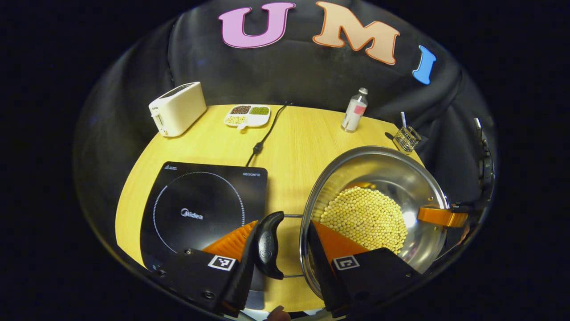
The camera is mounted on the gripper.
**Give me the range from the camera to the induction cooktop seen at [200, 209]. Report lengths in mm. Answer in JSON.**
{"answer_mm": 207}

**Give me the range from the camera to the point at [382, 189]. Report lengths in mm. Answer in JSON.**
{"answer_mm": 192}

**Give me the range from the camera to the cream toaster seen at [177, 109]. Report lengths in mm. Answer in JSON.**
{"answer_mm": 337}

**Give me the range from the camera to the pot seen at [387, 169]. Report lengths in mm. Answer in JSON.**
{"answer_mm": 178}

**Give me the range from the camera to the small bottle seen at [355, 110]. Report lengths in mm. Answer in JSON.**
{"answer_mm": 391}

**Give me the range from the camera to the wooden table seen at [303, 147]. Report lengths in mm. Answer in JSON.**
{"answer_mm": 398}

